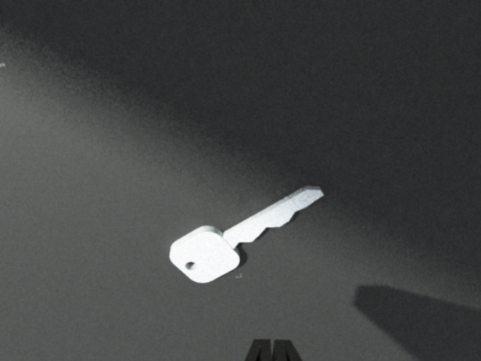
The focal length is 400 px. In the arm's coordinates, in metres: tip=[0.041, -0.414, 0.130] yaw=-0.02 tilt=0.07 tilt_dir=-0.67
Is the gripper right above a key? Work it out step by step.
Key: at (220, 246)
Where the gripper would land: (258, 246)
Gap right in the picture ≈ -0.012 m
Gap up in the picture ≈ 0.003 m
Picture right, in the arm's axes = (cos(yaw), sin(yaw)) = (cos(-0.02), sin(-0.02)) = (1.000, -0.020)
Picture up, in the arm's axes = (-sin(yaw), cos(yaw)) = (0.020, 1.000)
Move = gap right × picture right + gap up × picture up = -0.012 × (1.000, -0.020) + 0.003 × (0.020, 1.000) = (-0.012, 0.003) m
Target = tip + move = (0.041, -0.414) + (-0.012, 0.003) = (0.029, -0.411) m
Distance to move = √((-0.012)² + 0.003²) = 0.012 m
Lined up (within 0.02 m)? 0.012 < 0.02, so yes
